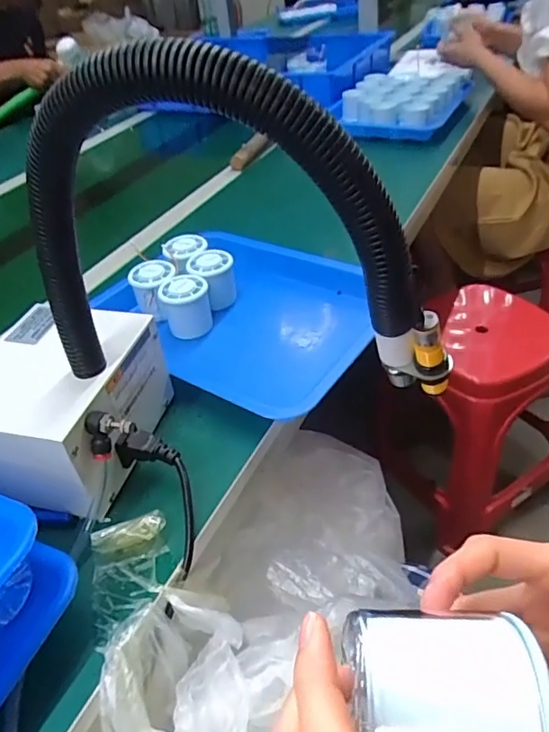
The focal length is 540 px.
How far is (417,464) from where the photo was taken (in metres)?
1.12

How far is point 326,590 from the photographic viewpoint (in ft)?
1.70

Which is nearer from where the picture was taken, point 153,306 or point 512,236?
point 153,306

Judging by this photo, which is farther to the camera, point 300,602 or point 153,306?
point 153,306

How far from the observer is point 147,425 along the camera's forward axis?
0.50m

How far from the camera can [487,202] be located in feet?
3.95

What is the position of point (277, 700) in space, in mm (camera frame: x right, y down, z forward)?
(2, 237, 384)

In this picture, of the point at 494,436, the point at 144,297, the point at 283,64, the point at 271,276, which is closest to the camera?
the point at 144,297

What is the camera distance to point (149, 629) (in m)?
0.39

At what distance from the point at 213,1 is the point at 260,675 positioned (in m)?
1.79

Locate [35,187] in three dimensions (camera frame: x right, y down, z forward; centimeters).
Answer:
(-14.8, -11.1, 33.6)

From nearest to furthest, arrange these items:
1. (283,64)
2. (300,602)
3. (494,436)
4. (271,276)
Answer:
(300,602) → (271,276) → (494,436) → (283,64)

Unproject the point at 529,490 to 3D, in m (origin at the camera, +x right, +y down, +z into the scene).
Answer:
(0.530, 0.259, 1.128)

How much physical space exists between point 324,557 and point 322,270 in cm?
33.9

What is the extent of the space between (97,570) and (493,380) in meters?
0.74

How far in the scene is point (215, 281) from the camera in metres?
0.64

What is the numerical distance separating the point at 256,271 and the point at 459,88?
0.78m

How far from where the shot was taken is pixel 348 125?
110.9 cm

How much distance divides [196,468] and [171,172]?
2.685 ft

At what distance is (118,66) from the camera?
0.866 ft

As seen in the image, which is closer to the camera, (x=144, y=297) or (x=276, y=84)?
(x=276, y=84)

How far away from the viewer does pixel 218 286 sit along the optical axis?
25.49 inches

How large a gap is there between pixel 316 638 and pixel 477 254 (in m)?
1.30
